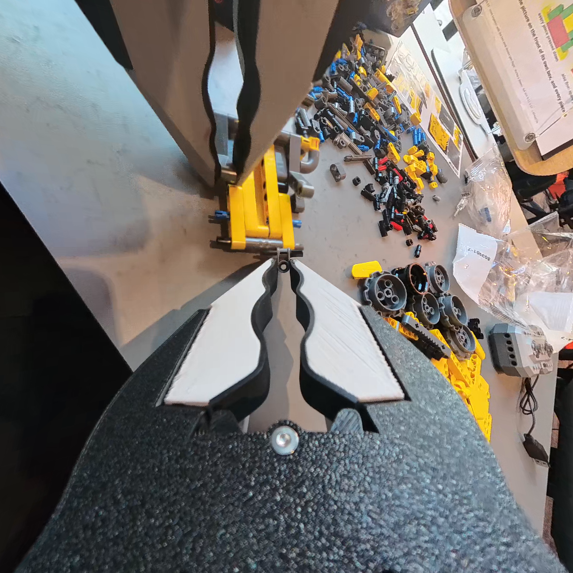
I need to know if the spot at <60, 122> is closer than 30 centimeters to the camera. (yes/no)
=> yes
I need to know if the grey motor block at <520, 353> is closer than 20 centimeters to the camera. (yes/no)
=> no
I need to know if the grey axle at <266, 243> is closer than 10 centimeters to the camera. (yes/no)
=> no
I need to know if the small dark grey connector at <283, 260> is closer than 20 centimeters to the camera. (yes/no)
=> yes
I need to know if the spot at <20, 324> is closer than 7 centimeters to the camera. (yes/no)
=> no
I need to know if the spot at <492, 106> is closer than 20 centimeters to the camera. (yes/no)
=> no
